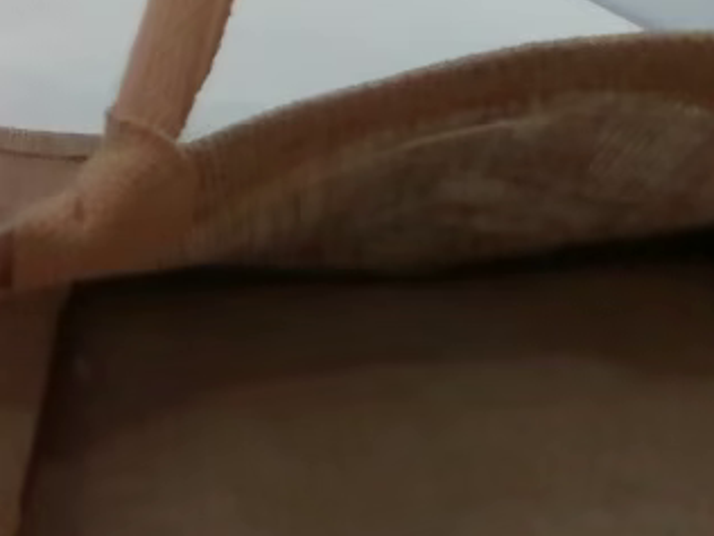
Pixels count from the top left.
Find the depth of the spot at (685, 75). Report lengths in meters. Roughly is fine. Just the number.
0.33

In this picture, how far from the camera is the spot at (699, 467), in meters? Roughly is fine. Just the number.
0.36

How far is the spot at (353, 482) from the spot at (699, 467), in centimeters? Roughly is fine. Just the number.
9

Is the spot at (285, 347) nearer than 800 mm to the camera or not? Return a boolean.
true

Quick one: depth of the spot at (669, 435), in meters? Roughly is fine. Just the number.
0.37

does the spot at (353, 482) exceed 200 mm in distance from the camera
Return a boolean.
true

